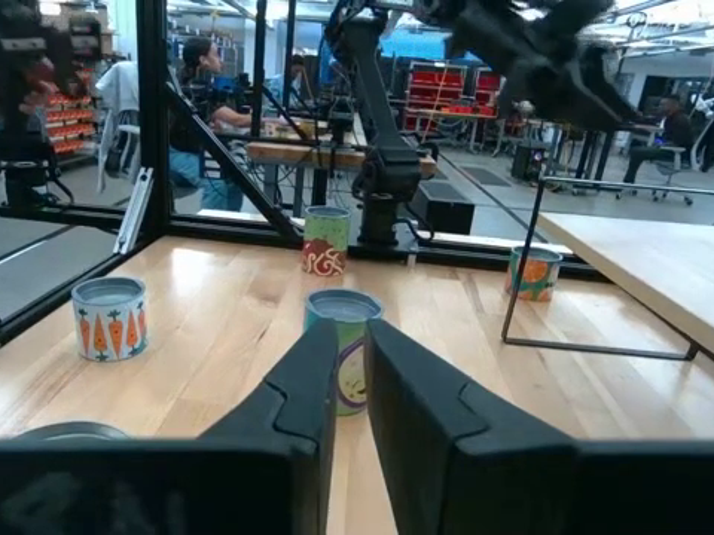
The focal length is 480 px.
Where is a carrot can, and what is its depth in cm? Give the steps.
Location: (109, 296)
Opposite edges: (106, 278), (115, 360)
Size in pixels = sqrt((115 - 106)^2 + (360 - 278)^2) = 82 px
Actual size: about 7.8 cm
Depth = focal length * actual size / size in pixels = 480 * 7.8 / 82 = 45.7 cm
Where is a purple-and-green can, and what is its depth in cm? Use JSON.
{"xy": [344, 305], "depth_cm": 39.1}
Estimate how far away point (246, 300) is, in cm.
57.4
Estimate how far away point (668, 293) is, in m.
0.283
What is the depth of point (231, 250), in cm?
74.6
